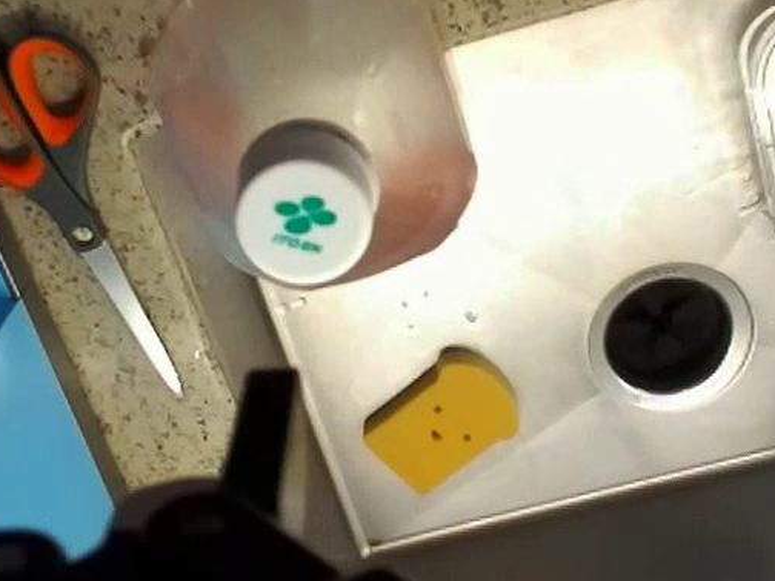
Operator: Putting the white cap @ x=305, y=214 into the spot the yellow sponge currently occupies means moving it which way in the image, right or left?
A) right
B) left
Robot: A
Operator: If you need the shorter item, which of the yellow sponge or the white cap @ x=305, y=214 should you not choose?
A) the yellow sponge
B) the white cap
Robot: A
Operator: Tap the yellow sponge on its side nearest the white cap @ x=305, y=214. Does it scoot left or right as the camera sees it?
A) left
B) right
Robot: B
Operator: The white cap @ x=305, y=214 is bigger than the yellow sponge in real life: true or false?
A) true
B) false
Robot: B
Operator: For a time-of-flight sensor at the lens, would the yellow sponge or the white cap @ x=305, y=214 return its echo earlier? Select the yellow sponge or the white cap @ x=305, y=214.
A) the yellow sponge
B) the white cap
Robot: B
